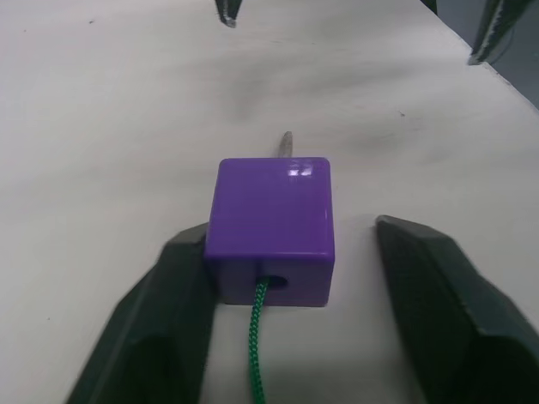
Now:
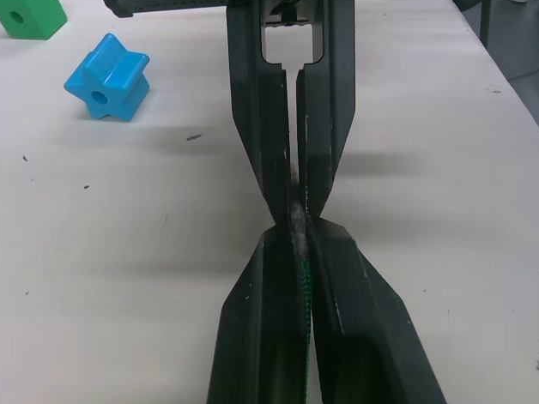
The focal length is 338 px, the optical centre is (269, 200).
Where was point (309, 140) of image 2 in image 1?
moved
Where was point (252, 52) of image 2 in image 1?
moved
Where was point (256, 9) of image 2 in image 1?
moved
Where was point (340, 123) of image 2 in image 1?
moved
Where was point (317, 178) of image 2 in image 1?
moved
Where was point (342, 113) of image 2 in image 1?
moved
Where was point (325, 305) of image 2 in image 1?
on the gripper
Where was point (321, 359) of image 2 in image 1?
on the gripper
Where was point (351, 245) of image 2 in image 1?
on the gripper
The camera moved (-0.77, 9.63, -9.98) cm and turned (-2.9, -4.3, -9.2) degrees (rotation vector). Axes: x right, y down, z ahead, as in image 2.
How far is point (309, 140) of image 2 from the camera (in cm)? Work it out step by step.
Match in image 1: it moved, so can't triangulate
Estimated depth ≈ 9.3 cm
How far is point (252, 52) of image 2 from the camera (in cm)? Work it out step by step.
Match in image 1: it moved, so can't triangulate
Estimated depth ≈ 9.2 cm
